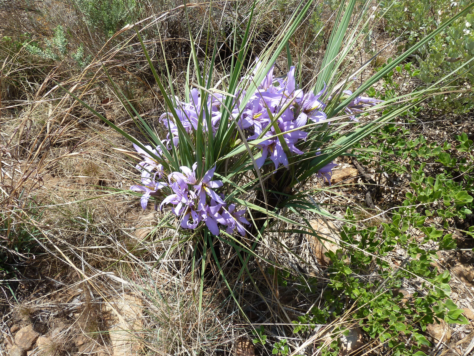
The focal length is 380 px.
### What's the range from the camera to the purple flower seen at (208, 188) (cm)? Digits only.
74.7

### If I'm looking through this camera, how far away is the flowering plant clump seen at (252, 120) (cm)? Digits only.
71.6

